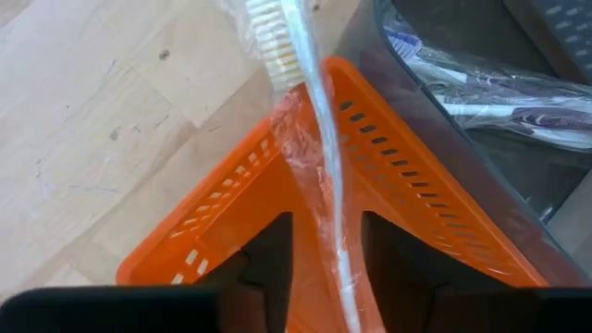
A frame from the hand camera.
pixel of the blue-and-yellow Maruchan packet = Not in this picture.
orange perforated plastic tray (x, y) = (398, 185)
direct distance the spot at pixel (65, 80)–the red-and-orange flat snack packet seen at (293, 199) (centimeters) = Not visible.
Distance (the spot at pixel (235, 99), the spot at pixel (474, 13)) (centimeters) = 15.2
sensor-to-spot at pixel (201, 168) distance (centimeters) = 15.5
